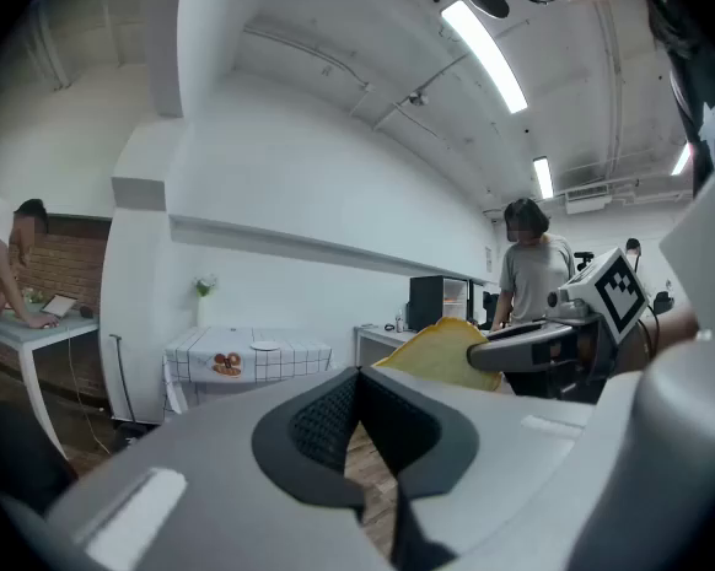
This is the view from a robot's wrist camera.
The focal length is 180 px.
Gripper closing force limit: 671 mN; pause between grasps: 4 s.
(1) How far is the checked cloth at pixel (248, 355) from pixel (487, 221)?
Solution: roughly 5.07 m
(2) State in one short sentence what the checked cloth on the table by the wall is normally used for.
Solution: It is normally used to cover and protect a table.
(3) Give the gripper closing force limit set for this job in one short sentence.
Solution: The gripper closing force limit is 671 mN.
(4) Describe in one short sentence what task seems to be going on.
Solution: A gripper seems to be holding up a piece of yellow cloth or similar thin material, perhaps to move it.
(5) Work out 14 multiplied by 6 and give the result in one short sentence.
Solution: 14 multiplied by 6 is 84.
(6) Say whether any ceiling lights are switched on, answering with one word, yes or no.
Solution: Yes
